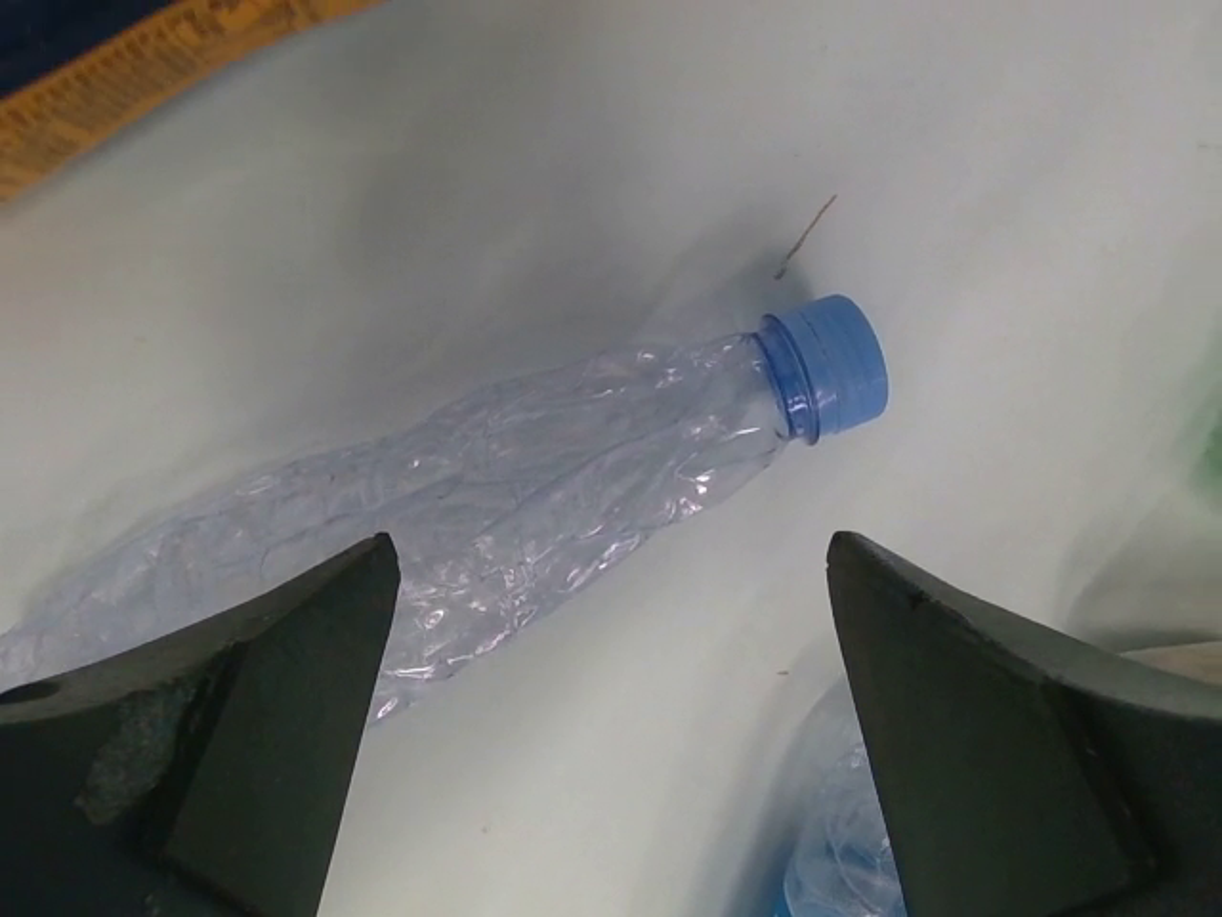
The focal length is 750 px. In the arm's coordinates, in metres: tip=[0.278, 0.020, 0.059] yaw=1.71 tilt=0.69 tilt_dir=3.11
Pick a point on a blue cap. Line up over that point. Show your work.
Blue cap: at (821, 344)
Spot straight below the gripper: (583, 491)
Error right in the image ≈ 0.054 m
Error up in the image ≈ 0.039 m
Image right, in the arm's axes = (cos(yaw), sin(yaw)) = (cos(1.71), sin(1.71)) = (-0.139, 0.990)
Image up, in the arm's axes = (-sin(yaw), cos(yaw)) = (-0.990, -0.139)
Move = error right · image right + error up · image up = 0.054 · (-0.139, 0.990) + 0.039 · (-0.990, -0.139) = (-0.046, 0.048) m
Target = tip + move = (0.278, 0.020) + (-0.046, 0.048) = (0.232, 0.068) m
Distance to move = √((-0.046)² + 0.048²) = 0.066 m
Lined up already (within 0.02 m)? 0.066 ≥ 0.02, so no
